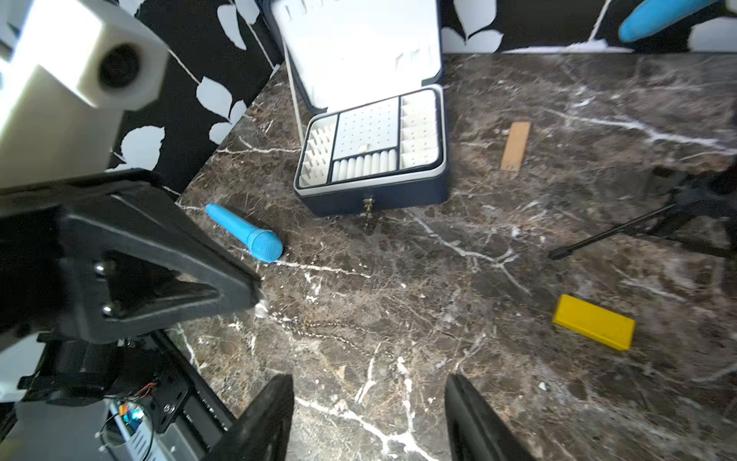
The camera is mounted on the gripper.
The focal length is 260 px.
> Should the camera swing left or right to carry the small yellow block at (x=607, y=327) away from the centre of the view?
left
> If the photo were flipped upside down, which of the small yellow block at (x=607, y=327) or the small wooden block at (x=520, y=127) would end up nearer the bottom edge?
the small wooden block
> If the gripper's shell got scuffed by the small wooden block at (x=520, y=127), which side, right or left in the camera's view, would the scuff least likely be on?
left
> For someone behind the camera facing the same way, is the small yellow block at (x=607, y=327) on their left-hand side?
no
